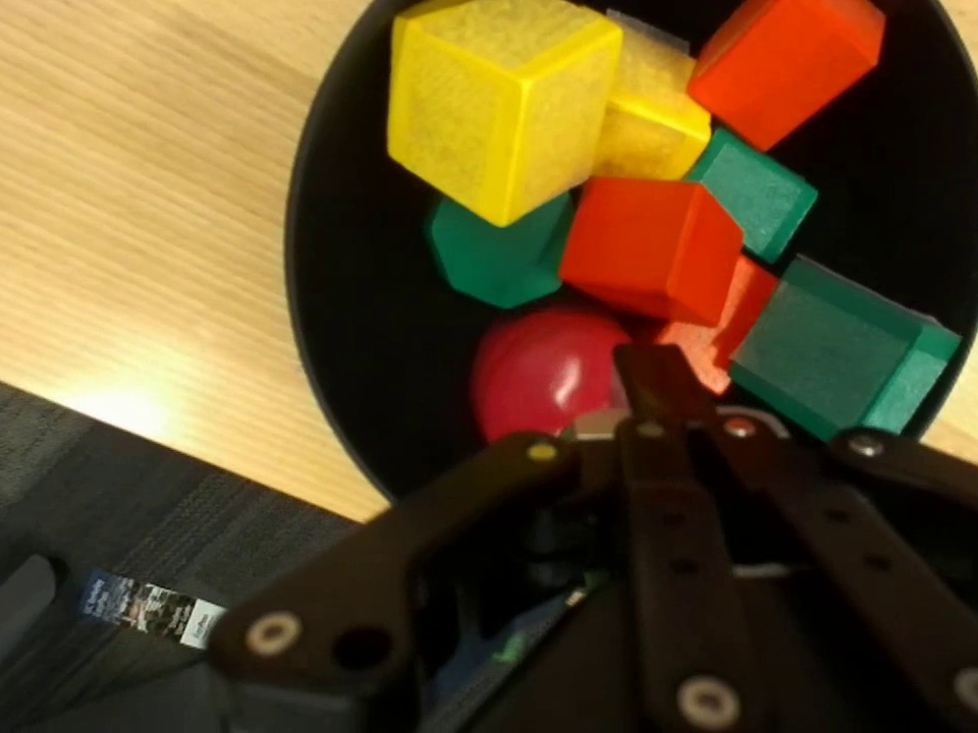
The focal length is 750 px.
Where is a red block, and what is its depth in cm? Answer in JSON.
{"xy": [655, 237], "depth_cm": 17.3}
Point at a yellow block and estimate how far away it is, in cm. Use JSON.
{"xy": [501, 62], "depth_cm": 14.5}
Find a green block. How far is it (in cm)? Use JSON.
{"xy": [841, 357], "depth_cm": 18.2}
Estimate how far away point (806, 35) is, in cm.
16.8
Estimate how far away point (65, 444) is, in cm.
104.1
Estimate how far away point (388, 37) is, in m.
0.157
